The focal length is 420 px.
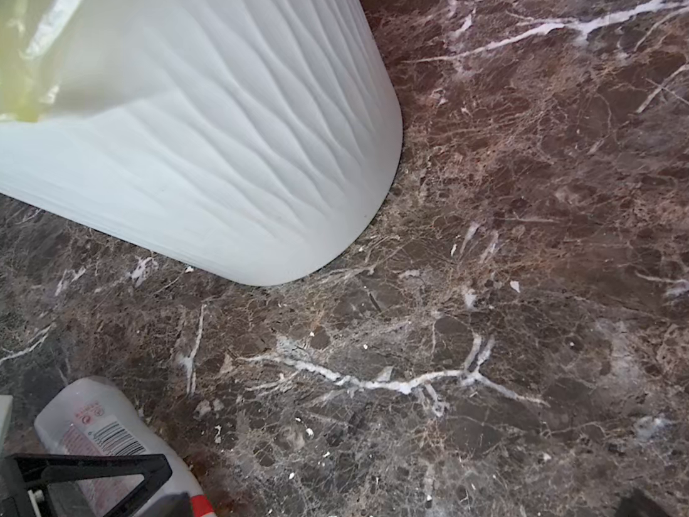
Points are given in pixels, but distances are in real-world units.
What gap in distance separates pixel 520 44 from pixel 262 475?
35.6cm

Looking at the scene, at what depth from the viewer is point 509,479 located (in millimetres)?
226

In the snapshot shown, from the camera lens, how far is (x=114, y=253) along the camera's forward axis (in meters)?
0.47

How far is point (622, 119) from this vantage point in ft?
0.86

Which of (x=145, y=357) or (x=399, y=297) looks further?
(x=145, y=357)

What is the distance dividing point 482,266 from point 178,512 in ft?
0.75

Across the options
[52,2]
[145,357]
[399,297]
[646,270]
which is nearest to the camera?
[52,2]

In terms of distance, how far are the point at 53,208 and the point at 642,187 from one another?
33.4 centimetres

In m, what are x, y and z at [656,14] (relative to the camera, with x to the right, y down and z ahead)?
(0.220, -0.161, 0.276)

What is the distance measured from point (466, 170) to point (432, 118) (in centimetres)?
5.7

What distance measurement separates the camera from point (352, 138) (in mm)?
273

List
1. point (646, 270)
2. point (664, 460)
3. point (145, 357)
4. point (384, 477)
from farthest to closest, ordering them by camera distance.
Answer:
point (145, 357) → point (384, 477) → point (646, 270) → point (664, 460)

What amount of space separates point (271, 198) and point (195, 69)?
0.08 metres

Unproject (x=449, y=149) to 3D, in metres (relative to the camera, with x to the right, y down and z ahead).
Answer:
(0.082, -0.078, 0.320)

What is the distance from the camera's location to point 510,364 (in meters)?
0.25

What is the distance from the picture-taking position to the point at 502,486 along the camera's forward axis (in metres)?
0.23

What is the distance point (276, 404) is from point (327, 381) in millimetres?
44

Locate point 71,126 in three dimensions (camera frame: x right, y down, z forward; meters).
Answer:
(-0.103, -0.047, 0.179)

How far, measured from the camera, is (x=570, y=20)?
30.6cm

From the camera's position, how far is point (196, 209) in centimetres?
24.1

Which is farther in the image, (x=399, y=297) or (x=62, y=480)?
(x=399, y=297)

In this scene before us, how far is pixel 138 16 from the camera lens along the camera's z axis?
16.2cm
